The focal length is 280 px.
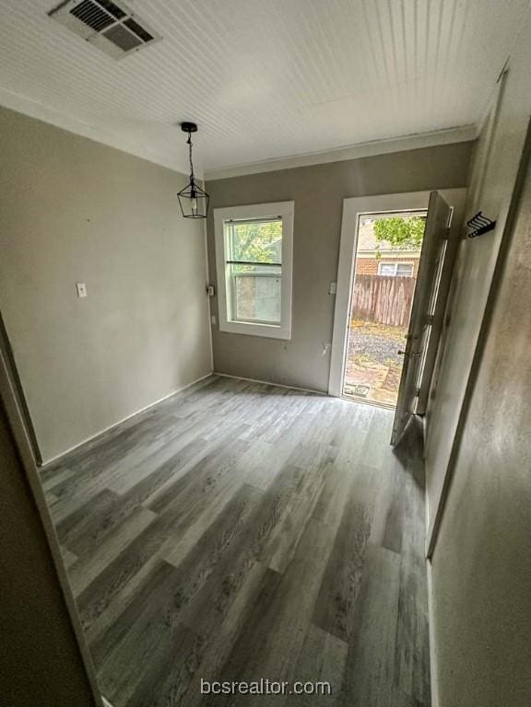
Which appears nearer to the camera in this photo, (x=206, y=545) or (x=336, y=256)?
(x=206, y=545)

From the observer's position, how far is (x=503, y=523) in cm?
67

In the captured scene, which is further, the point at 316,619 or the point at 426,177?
the point at 426,177

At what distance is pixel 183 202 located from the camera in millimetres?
3061

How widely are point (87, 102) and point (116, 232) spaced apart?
85cm

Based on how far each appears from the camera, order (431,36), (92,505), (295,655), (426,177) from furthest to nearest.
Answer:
(426,177) → (92,505) → (431,36) → (295,655)

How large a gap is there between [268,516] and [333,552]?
41cm

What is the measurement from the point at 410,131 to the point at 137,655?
3.56 meters

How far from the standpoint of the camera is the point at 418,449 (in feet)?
7.71

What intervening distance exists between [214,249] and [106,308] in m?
1.53

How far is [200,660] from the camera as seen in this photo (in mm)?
1075

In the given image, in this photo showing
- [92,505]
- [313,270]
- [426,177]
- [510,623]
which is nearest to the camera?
[510,623]

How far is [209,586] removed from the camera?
1325 mm

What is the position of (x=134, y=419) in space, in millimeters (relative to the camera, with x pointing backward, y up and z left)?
(-2770, -649, 1294)

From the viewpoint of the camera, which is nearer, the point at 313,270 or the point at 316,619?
the point at 316,619

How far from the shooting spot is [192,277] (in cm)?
332

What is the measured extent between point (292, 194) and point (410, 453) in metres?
2.67

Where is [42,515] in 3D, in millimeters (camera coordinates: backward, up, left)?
(-640, -370, 506)

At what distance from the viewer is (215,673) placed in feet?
3.42

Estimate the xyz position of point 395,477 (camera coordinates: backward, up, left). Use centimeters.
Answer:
(-203, -90, -94)

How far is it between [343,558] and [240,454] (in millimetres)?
1037

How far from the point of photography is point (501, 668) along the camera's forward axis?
0.58 metres

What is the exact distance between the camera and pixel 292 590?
132cm
